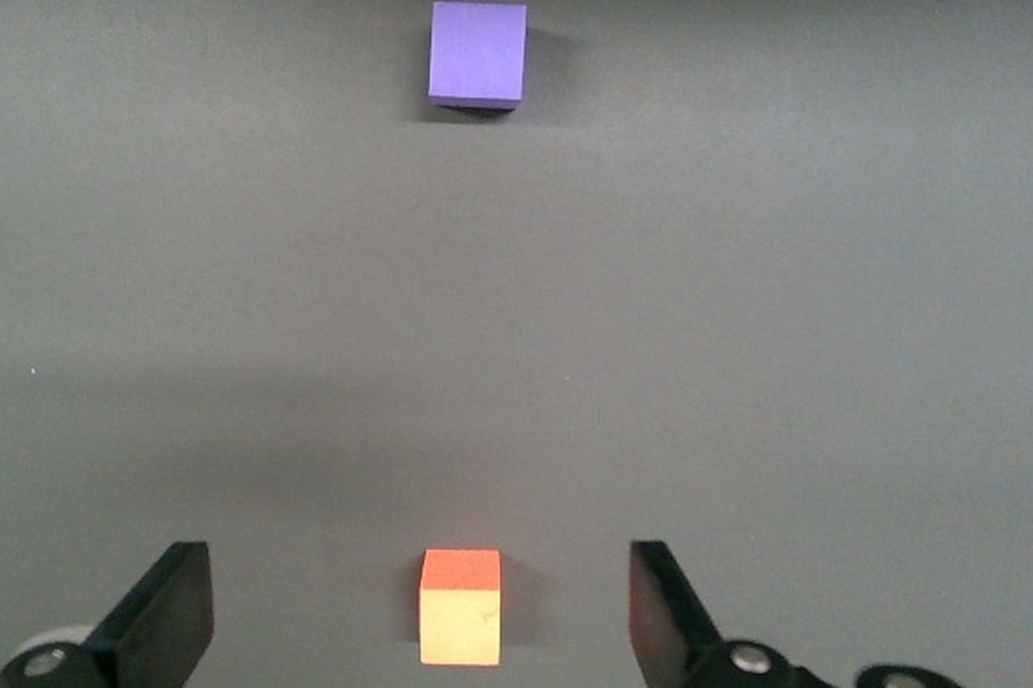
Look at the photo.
the orange block at pixel <462, 578> width across: 6.0 cm
object width the purple block at pixel <478, 39>: 6.0 cm
the purple block at pixel <478, 39> z distance from camera: 47.2 cm
approx. length of the orange block at pixel <462, 578>: 8.5 cm
